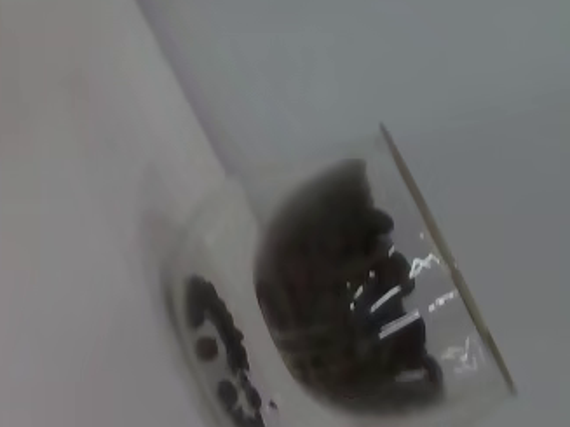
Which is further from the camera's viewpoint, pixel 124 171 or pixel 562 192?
pixel 562 192

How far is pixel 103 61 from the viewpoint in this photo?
14.79 inches

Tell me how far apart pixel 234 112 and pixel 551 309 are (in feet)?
0.650

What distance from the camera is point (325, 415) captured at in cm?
30.3

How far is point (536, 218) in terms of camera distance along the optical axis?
0.564 meters

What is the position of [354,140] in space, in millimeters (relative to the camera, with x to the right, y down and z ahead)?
(36, -38, 553)

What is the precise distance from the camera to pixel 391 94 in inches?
21.55

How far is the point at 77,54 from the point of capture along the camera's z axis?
340mm

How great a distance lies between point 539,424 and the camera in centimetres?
58.9

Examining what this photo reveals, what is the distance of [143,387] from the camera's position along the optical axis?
0.806ft

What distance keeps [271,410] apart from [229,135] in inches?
10.41

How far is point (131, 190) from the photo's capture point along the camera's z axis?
1.071 ft

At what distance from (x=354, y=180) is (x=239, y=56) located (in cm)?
27.8

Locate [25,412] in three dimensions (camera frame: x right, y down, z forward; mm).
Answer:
(-44, 34, 177)

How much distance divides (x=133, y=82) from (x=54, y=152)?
0.151m

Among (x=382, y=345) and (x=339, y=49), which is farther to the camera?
(x=339, y=49)

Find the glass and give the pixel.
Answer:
[359, 328]

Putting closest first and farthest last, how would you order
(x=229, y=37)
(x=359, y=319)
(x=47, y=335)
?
(x=47, y=335)
(x=359, y=319)
(x=229, y=37)
